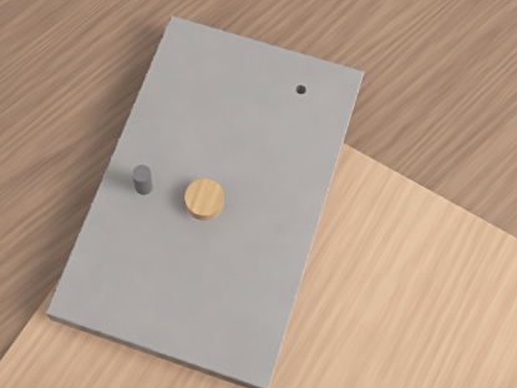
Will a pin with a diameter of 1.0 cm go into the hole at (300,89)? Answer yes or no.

no

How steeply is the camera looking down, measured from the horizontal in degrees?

67

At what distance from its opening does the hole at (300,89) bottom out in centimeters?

0.7

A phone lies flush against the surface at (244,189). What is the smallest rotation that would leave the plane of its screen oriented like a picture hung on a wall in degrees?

90

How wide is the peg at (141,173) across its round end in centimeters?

0.8

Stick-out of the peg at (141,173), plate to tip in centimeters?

1.5

